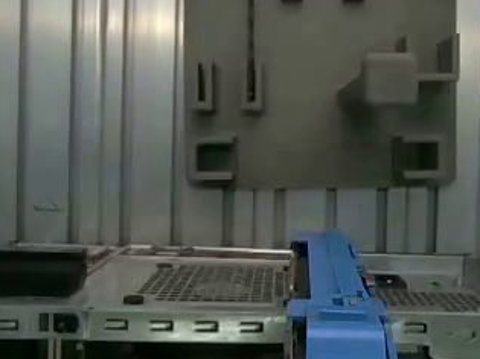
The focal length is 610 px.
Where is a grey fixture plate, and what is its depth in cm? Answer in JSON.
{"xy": [334, 96], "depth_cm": 46.4}
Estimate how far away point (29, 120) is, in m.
0.467
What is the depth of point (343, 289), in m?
0.175
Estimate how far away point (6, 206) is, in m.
0.467
